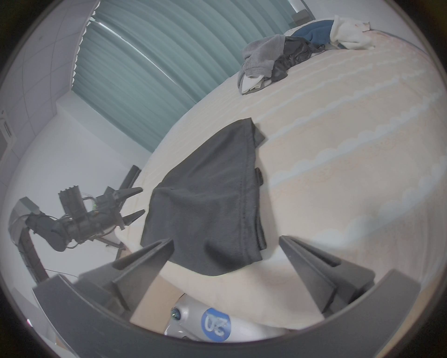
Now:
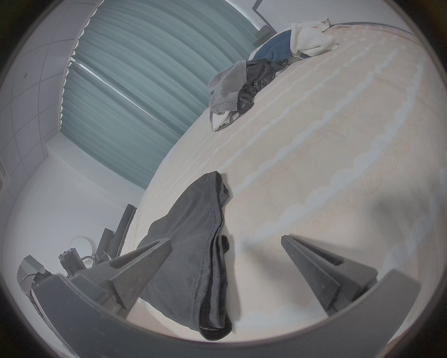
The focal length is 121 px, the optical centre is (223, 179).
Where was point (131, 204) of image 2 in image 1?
[136, 165]
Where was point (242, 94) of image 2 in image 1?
[277, 64]
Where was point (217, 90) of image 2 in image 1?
[254, 54]
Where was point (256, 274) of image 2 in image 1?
[292, 204]
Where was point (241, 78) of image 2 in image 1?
[278, 50]
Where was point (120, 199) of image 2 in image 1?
[125, 159]
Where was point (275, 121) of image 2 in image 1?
[310, 90]
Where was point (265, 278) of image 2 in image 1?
[302, 206]
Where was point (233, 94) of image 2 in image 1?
[269, 61]
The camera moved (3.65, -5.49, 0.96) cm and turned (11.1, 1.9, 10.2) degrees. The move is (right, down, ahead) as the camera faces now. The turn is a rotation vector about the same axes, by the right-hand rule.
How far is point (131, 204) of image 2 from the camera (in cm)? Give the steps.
Match in image 1: (136, 165)
Lens distortion: too large to triangulate
Estimated depth ≈ 208.5 cm
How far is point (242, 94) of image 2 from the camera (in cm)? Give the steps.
Match in image 1: (277, 64)
Lens distortion: too large to triangulate
Estimated depth ≈ 29.8 cm
